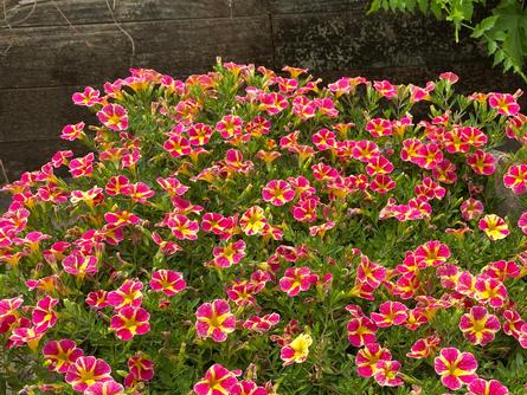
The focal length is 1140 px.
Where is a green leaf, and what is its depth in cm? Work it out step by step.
Location: (521, 32)
Edge pixels: (520, 68), (524, 7)
Span in the image = √((524 − 520)² + (68 − 7)²) = 61 px
Actual span ≈ 7.4 cm
Distance from the camera = focal length × actual span / span in the image = 1140 × 7.4 / 61 = 138.3 cm
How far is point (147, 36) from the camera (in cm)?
140.4
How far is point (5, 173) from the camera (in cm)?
148.5
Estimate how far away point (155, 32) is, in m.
1.403
